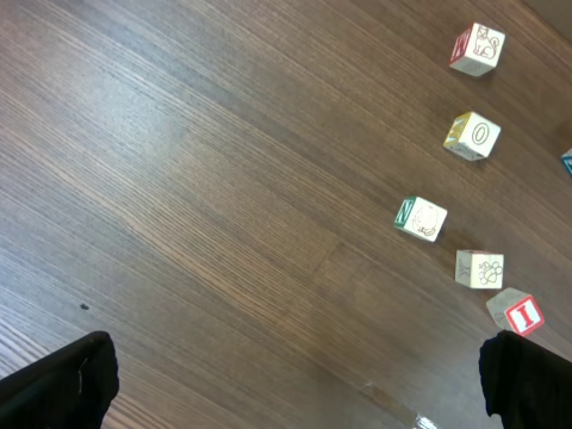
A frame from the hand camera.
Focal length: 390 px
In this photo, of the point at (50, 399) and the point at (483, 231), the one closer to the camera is the point at (50, 399).
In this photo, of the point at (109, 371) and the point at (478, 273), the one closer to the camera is the point at (109, 371).
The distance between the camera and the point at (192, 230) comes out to 34.1cm.
